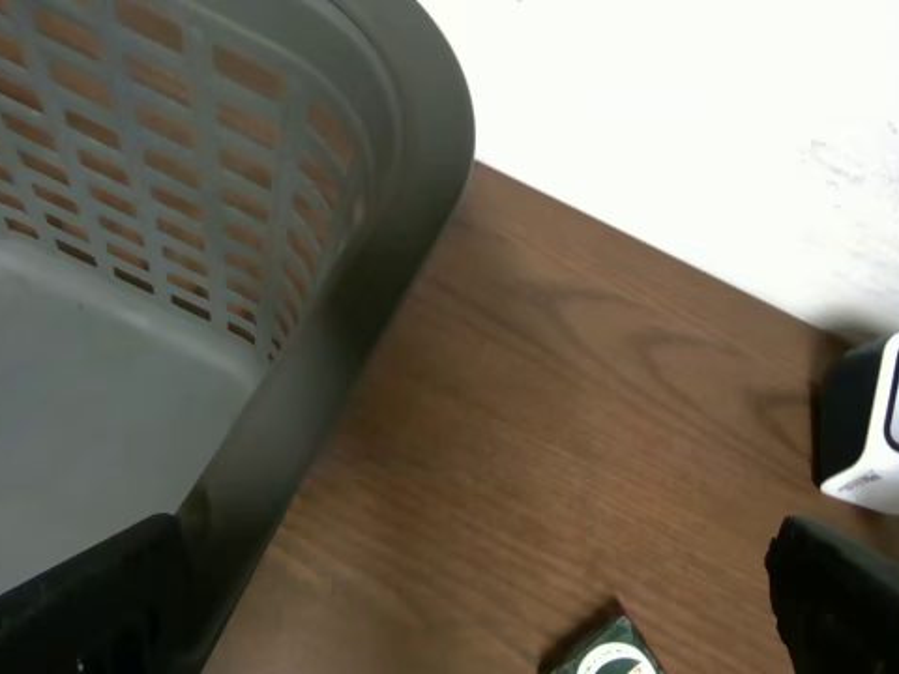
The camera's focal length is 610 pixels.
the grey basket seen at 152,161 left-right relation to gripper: left
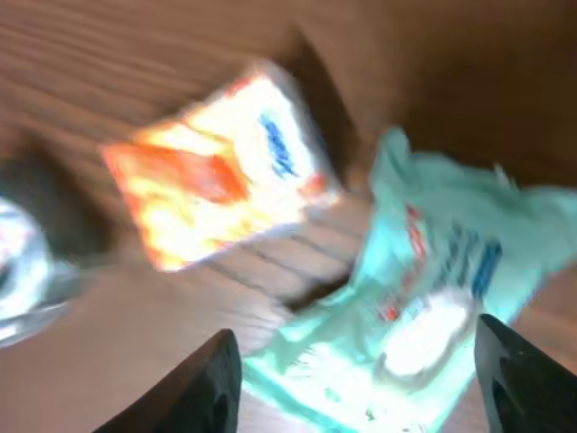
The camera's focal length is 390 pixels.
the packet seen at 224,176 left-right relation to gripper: left
